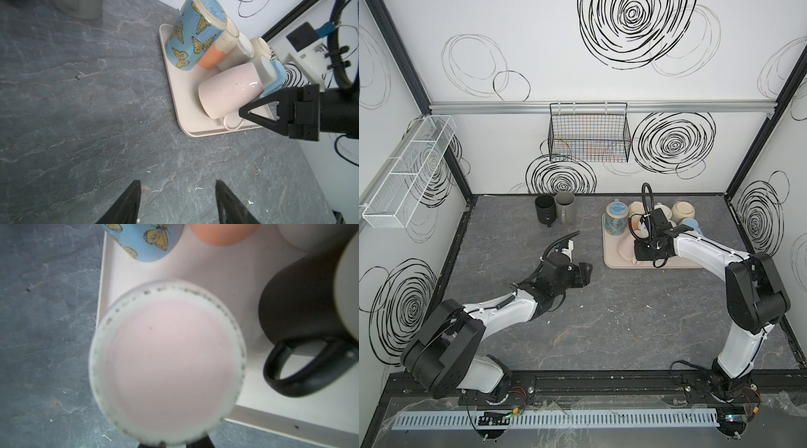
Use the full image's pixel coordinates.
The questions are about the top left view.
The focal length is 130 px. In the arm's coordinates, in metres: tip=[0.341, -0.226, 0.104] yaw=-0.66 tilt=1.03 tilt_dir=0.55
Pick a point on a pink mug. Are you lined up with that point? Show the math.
Pink mug: at (229, 92)
Where the gripper would land if it went straight down: (139, 184)
Gap right in the image ≈ 0.120 m
Gap up in the image ≈ 0.135 m
Image right, in the arm's axes = (cos(yaw), sin(yaw)) = (cos(-0.66), sin(-0.66)) = (0.790, -0.613)
Image up, in the arm's axes = (-sin(yaw), cos(yaw)) = (0.613, 0.790)
Move = gap right × image right + gap up × image up = 0.120 × (0.790, -0.613) + 0.135 × (0.613, 0.790) = (0.178, 0.033) m
New position = tip + move = (0.341, -0.226) + (0.178, 0.033) = (0.519, -0.193) m
Distance to move = √(0.178² + 0.033²) = 0.181 m
Lined up (within 0.02 m)? 0.181 ≥ 0.02, so no
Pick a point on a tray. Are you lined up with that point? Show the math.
Tray: at (174, 97)
Where the gripper would land if it went straight down: (139, 184)
Gap right in the image ≈ 0.045 m
Gap up in the image ≈ 0.138 m
Image right, in the arm's axes = (cos(yaw), sin(yaw)) = (cos(-0.66), sin(-0.66)) = (0.790, -0.613)
Image up, in the arm's axes = (-sin(yaw), cos(yaw)) = (0.613, 0.790)
Move = gap right × image right + gap up × image up = 0.045 × (0.790, -0.613) + 0.138 × (0.613, 0.790) = (0.120, 0.081) m
New position = tip + move = (0.341, -0.226) + (0.120, 0.081) = (0.461, -0.145) m
Distance to move = √(0.120² + 0.081²) = 0.145 m
Lined up (within 0.02 m)? 0.145 ≥ 0.02, so no
